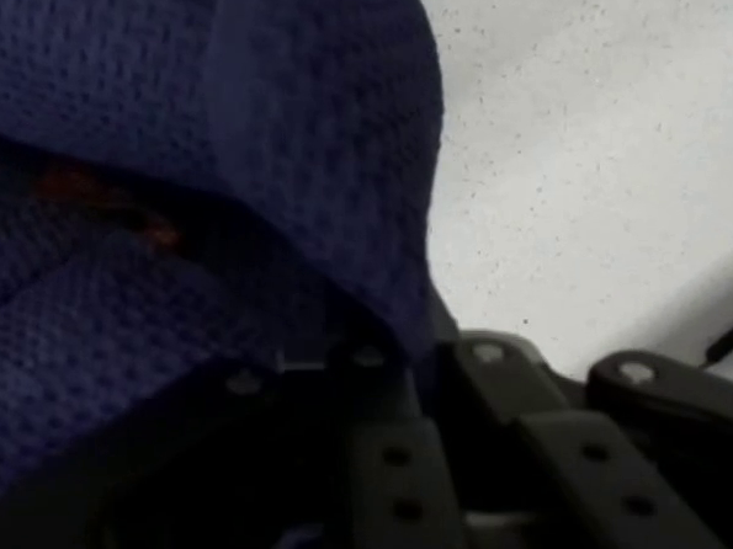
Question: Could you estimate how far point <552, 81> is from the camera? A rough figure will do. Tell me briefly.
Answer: I'd estimate 491 mm.

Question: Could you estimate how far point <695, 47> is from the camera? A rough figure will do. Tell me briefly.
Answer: I'd estimate 535 mm.

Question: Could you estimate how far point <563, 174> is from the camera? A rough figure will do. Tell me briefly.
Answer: I'd estimate 528 mm.

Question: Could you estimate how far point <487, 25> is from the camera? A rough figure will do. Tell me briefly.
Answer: I'd estimate 452 mm.

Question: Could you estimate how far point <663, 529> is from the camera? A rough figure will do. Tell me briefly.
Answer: I'd estimate 92 mm.

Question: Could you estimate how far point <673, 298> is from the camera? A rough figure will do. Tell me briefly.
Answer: I'd estimate 636 mm.

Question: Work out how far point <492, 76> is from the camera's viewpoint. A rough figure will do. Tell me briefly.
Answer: Close to 468 mm.

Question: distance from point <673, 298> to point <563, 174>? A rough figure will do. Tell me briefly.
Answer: Roughly 157 mm in a straight line.

